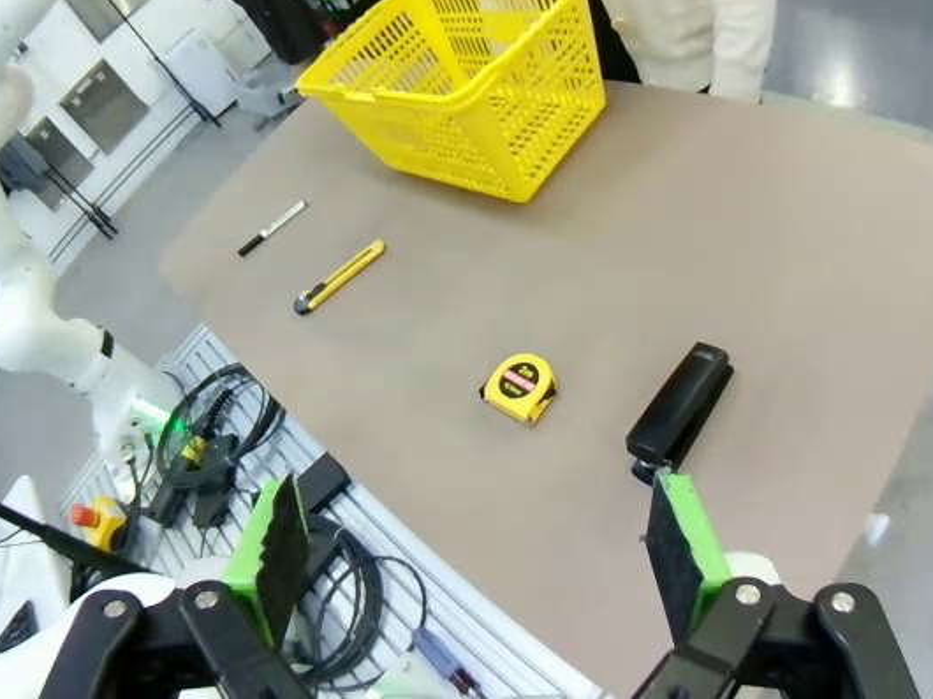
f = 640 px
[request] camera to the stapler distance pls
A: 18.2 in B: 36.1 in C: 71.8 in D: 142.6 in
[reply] A
